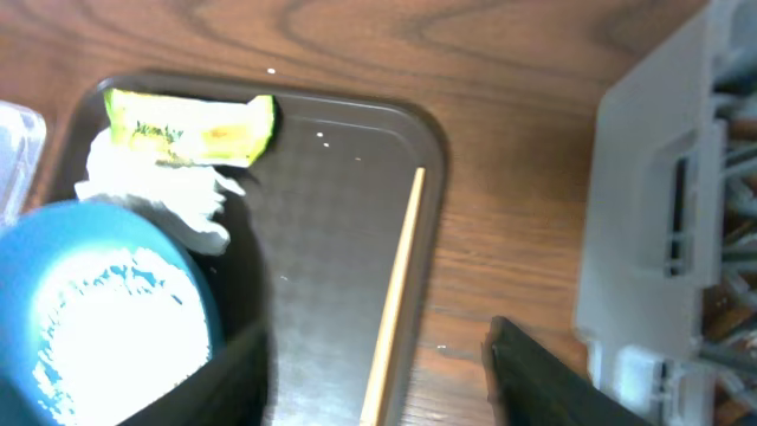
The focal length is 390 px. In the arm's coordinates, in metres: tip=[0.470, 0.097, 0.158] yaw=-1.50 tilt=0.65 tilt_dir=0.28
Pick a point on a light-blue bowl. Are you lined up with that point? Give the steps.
Light-blue bowl: pixel (72, 228)
Where the gripper would land if lowered vertically: (414, 314)
Offset right in the image ≈ -0.240 m
Offset up in the image ≈ 0.056 m
Image right, in the arm's axes = (cos(yaw), sin(yaw)) = (cos(-1.50), sin(-1.50)) = (0.071, -0.997)
Image up, in the arm's axes = (-sin(yaw), cos(yaw)) = (0.997, 0.071)
Move = offset right × image right + offset up × image up = -0.240 × (0.071, -0.997) + 0.056 × (0.997, 0.071) = (0.039, 0.243) m
New position = tip + move = (0.470, 0.097) + (0.039, 0.243) = (0.509, 0.340) m
Distance to move = √(0.039² + 0.243²) = 0.246 m
Lined up (within 0.02 m)? 0.246 ≥ 0.02, so no
